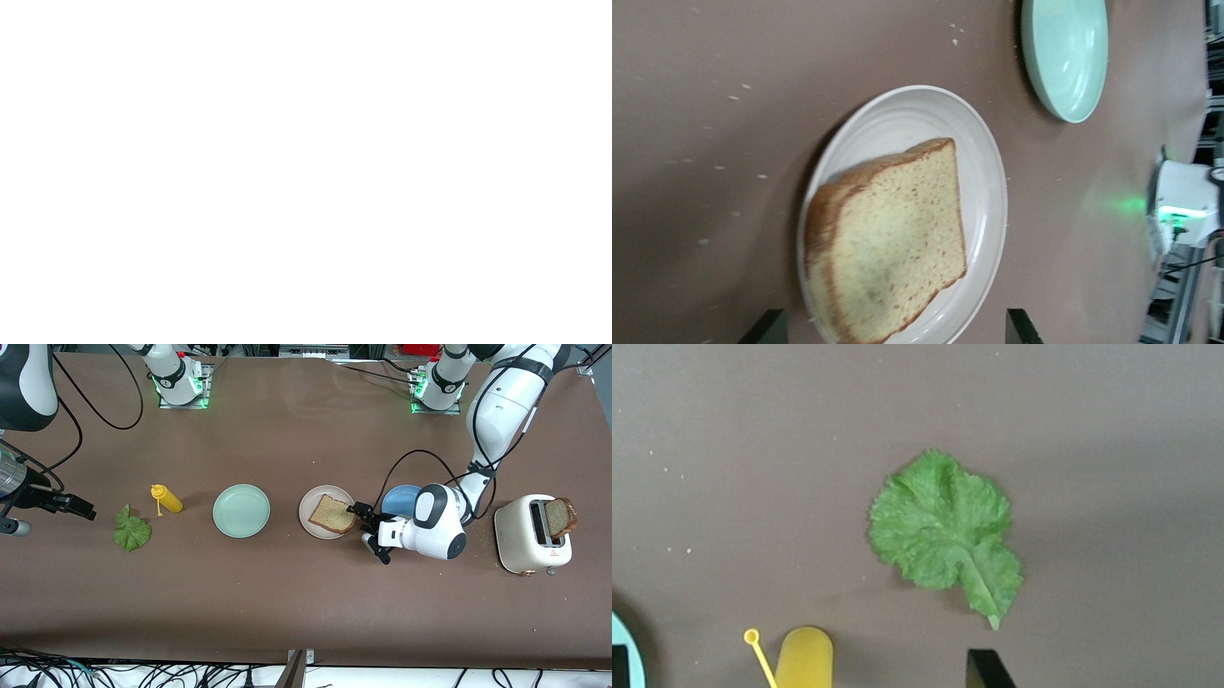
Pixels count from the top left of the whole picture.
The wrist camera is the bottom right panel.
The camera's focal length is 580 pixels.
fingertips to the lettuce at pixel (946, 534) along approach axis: 0.340 m
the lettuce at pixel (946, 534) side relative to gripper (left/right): right
